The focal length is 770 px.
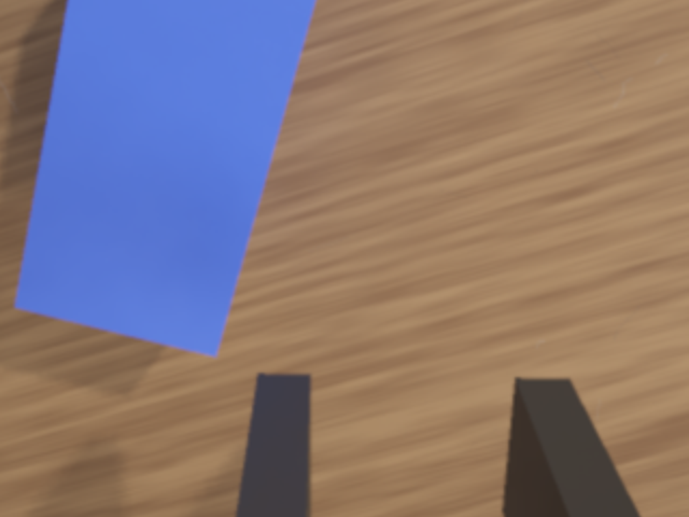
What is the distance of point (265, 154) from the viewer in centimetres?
13.2

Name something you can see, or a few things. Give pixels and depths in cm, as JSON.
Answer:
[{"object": "block", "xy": [166, 102], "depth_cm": 12.7}]

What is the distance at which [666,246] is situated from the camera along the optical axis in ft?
0.639

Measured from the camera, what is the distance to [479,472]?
22.3 centimetres

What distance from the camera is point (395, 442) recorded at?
0.714 feet

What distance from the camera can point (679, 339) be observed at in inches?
8.13

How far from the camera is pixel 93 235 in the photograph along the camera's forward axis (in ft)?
0.452

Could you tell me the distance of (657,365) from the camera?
0.210 meters

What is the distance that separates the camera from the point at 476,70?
0.173 metres

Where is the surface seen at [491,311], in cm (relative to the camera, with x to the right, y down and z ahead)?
(3.7, 1.3, 20.1)

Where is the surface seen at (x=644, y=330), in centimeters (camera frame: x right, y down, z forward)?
(7.6, 1.7, 20.5)
